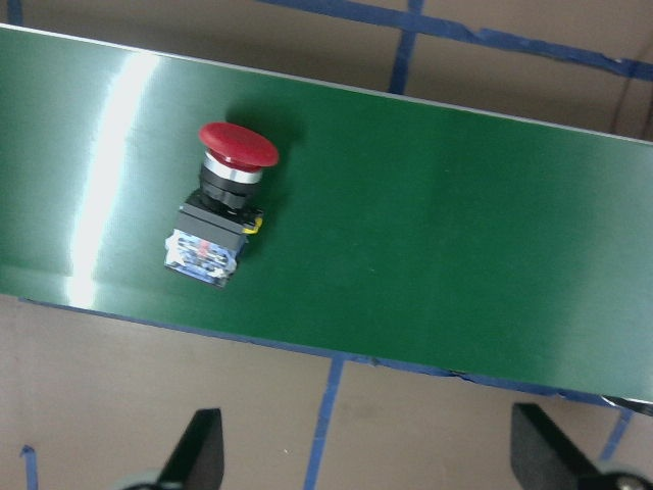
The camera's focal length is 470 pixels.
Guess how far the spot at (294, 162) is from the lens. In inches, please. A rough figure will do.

That's 10in.

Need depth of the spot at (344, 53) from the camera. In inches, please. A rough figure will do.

I'd estimate 12in.

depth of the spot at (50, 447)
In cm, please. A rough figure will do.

That's 41cm.

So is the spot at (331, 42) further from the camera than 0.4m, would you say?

no

